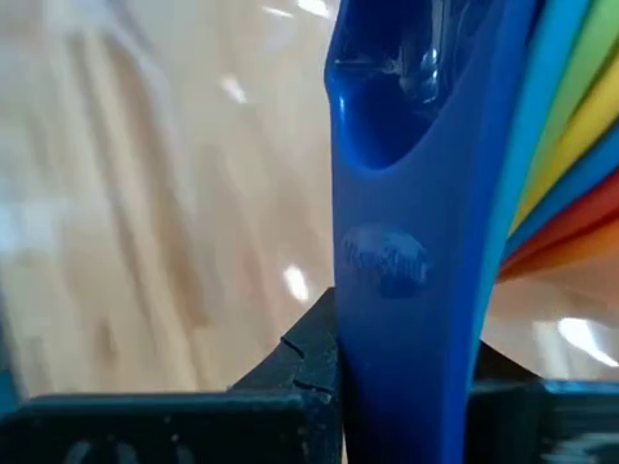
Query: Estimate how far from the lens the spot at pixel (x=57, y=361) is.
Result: 411 millimeters
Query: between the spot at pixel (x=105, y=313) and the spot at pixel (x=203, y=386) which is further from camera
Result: the spot at pixel (x=105, y=313)
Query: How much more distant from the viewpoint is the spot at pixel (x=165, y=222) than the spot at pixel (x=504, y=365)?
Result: 202 millimeters
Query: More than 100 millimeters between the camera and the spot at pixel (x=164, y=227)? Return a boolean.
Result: true
